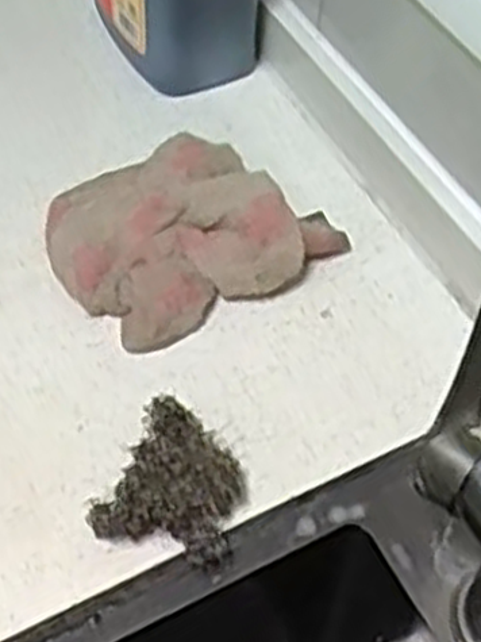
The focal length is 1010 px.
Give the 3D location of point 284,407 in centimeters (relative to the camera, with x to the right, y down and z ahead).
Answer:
(2.4, 4.7, 56.7)

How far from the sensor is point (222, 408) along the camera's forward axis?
563 millimetres

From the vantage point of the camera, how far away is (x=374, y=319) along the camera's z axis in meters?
0.606

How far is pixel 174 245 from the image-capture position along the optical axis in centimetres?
60.9

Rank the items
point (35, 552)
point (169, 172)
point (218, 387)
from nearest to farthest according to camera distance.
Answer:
point (35, 552) < point (218, 387) < point (169, 172)

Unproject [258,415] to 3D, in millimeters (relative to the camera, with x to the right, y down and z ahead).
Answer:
(10, 51, 563)

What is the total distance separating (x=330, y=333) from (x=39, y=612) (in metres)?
0.222

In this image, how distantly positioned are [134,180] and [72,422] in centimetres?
17.2

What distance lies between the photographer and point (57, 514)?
522 millimetres

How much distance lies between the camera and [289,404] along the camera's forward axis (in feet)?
1.868

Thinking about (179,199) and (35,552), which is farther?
(179,199)

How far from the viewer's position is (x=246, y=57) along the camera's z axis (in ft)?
2.371

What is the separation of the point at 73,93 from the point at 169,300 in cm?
25.3

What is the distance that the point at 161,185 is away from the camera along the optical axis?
2.057ft

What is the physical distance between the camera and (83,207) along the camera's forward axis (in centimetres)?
62.1

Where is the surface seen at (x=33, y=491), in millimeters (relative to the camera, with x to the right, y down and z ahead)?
(-106, 86, 528)

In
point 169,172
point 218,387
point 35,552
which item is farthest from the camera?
point 169,172

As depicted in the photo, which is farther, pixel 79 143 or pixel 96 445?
pixel 79 143

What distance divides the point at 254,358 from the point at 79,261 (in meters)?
0.117

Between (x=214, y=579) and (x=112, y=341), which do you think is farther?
(x=112, y=341)

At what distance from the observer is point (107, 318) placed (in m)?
0.588

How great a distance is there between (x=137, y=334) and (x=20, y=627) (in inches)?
6.66

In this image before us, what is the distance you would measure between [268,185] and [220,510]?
202 millimetres
